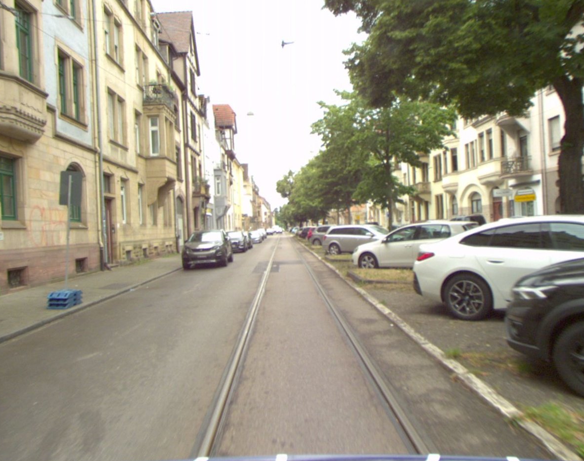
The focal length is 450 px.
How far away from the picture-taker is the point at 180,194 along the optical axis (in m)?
30.5

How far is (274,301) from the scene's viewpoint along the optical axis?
999 centimetres

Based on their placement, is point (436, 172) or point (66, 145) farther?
point (436, 172)

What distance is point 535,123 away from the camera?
2620 cm

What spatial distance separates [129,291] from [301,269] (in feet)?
21.6

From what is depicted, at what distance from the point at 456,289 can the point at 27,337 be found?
711 centimetres

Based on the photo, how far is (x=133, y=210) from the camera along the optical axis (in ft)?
68.7

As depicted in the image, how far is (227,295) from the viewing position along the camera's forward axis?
11227 mm

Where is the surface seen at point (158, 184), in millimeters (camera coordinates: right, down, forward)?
(-6960, -2424, 23326)

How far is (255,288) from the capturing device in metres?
12.2

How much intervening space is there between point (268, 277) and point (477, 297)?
908cm

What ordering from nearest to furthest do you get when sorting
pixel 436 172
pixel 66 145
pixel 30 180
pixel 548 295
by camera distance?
pixel 548 295 < pixel 30 180 < pixel 66 145 < pixel 436 172

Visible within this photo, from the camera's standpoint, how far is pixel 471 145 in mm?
35856

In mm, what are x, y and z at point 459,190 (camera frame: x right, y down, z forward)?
(13947, -3329, 37833)

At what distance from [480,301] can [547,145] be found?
76.7ft

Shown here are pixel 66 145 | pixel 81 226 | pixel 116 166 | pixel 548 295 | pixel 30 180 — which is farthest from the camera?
pixel 116 166

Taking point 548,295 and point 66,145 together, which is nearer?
point 548,295

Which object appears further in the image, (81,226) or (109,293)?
(81,226)

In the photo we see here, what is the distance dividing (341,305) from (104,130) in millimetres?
13424

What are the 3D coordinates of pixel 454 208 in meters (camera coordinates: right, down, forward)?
(14.37, -1.94, 40.35)

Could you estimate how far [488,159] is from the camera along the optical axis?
102ft

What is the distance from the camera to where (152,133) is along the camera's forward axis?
23.5 metres

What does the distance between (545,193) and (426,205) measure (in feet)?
72.1
